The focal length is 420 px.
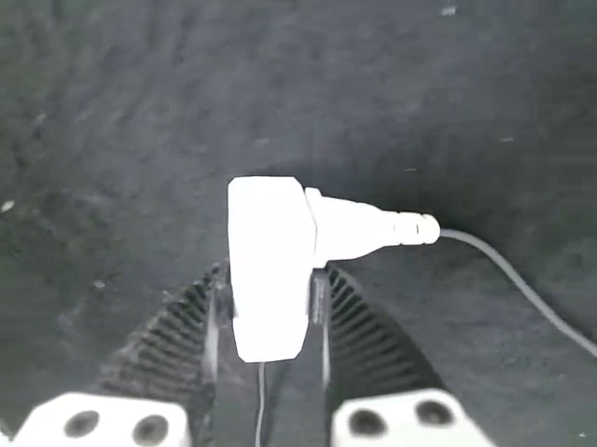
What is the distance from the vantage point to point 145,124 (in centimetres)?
11.1

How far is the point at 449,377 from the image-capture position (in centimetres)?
16.4

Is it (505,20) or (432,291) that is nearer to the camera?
(505,20)

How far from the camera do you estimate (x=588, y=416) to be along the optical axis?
0.575 feet

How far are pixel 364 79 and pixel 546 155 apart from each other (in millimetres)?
54

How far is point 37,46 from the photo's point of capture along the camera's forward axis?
10.0 cm

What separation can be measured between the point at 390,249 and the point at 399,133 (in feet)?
0.12

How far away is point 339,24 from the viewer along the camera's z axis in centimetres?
9.7

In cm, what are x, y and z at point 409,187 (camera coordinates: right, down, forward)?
(3.3, -0.8, 11.9)

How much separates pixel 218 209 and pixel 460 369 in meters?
0.11

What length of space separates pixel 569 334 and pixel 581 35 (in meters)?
0.10

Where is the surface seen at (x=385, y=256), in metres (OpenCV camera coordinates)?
(0.029, 0.012, 0.133)

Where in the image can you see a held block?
[266, 224]

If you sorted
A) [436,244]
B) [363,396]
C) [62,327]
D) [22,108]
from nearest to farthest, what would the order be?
[363,396] → [22,108] → [436,244] → [62,327]

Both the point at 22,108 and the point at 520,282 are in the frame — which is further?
the point at 520,282

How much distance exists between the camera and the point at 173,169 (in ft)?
0.39

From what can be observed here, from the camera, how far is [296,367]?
16.4 centimetres

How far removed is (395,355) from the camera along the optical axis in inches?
3.58
